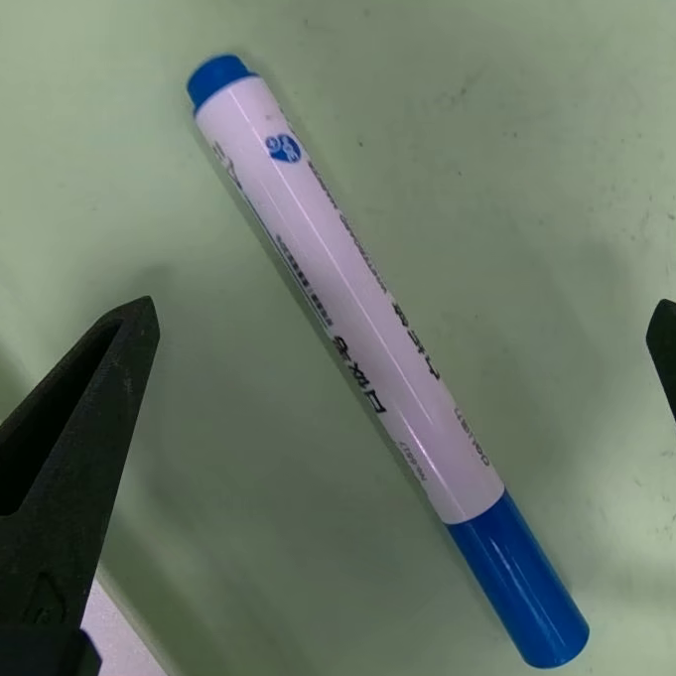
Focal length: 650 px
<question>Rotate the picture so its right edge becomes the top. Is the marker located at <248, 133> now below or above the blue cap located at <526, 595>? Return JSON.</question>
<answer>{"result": "below"}</answer>
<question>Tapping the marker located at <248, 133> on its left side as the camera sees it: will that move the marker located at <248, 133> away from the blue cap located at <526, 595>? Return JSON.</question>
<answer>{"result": "no"}</answer>
